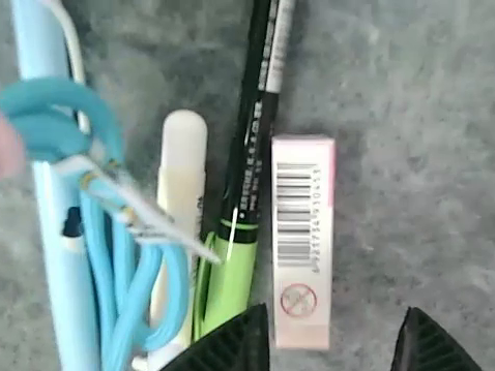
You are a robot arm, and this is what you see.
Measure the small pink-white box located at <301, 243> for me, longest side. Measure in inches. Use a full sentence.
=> From one end to the other, the small pink-white box located at <301, 243> is roughly 2.3 inches.
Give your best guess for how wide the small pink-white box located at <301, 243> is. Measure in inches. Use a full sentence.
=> The real-world width of the small pink-white box located at <301, 243> is close to 0.6 inches.
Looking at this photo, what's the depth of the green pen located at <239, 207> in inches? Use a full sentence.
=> From where the picture was taken, the green pen located at <239, 207> is about 4.9 inches away.
